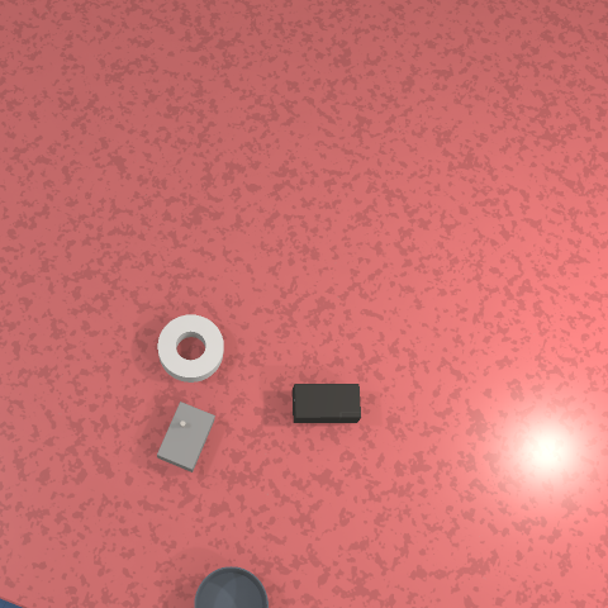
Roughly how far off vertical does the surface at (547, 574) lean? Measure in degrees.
90
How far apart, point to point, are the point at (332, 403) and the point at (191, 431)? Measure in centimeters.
14.8
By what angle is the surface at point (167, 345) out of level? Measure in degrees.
0
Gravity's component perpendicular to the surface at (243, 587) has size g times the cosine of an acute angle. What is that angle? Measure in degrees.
0
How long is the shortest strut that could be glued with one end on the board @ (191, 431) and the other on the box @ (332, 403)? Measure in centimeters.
8.3
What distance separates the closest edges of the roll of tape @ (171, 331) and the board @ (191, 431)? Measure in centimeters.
2.6
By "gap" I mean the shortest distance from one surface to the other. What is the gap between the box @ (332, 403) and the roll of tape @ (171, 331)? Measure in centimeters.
8.2
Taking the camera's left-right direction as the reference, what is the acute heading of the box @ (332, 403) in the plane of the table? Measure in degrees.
2
